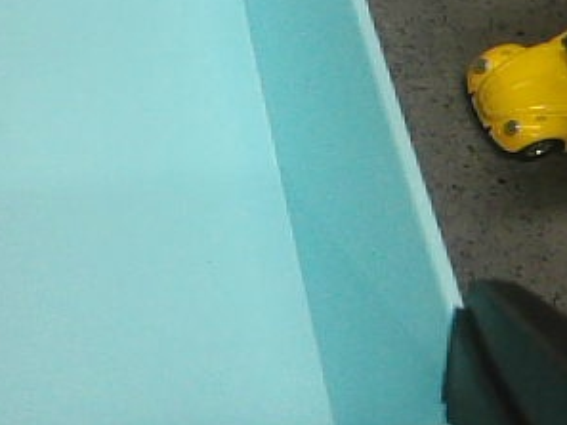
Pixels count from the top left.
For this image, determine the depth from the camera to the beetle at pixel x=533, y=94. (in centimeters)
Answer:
36.0 cm
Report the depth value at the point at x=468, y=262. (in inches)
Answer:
14.0 in
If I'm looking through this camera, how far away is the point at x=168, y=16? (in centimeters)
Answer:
38.8 cm
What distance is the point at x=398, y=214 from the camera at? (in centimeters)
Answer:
24.7 cm
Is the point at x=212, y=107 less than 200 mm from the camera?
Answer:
no
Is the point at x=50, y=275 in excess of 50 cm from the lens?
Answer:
no
